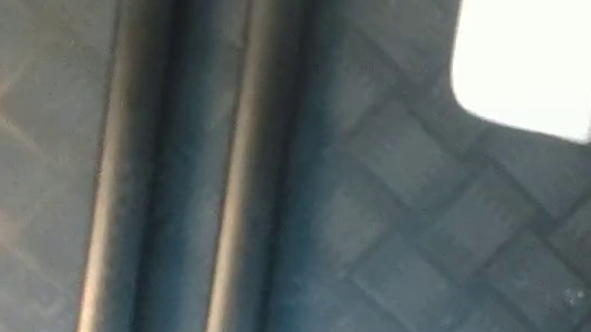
Can you tell how far pixel (377,74) is from the camera?
Options: 10.6 cm | 18.5 cm | 6.1 cm | 3.5 cm
=> 10.6 cm
Tell me if pixel (78,66) is beyond 5 cm from the camera.
Options: No | Yes
=> Yes
How far are pixel (484,143) and pixel (330,187) from each other?
Options: 1.7 cm | 2.9 cm
=> 1.7 cm
Give me the range from the camera to pixel (484,143).
Options: 10.7 cm | 19.4 cm | 35.1 cm
=> 10.7 cm
Checking: how far is pixel (70,99) from my camera right now?
Options: 98.9 cm | 10.8 cm | 22.6 cm | 47.3 cm
=> 10.8 cm
